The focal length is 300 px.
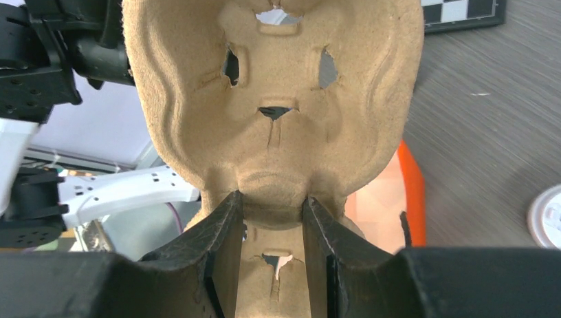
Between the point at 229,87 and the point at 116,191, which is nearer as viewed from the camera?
the point at 229,87

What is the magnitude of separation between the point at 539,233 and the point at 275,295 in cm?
33.4

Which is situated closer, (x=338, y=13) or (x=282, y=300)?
(x=338, y=13)

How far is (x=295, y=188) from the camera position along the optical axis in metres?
0.139

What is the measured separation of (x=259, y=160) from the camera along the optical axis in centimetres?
14.4

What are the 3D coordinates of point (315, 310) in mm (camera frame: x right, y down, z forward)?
(12, 52, 100)

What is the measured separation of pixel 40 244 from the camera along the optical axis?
40.3cm

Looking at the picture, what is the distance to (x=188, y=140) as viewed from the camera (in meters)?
0.132

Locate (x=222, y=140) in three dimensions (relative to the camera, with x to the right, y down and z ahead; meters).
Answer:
(-0.029, -0.009, 0.149)

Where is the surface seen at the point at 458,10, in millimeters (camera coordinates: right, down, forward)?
(292, -242, 486)

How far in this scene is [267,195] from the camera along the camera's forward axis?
0.465 feet

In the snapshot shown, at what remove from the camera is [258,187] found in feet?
0.462

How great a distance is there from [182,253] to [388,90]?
0.091 metres

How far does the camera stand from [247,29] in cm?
14.1

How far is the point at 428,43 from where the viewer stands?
1.701 ft

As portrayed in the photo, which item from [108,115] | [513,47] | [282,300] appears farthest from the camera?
[108,115]

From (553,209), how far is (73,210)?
585 mm

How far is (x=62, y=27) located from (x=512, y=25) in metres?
0.587

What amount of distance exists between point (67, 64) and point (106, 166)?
2.010ft

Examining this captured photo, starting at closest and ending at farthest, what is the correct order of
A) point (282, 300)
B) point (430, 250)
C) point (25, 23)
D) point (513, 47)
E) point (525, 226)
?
point (430, 250), point (282, 300), point (25, 23), point (525, 226), point (513, 47)

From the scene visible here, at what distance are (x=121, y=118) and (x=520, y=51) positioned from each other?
0.799 metres

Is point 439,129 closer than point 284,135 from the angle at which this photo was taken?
No

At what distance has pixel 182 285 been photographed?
0.052 meters
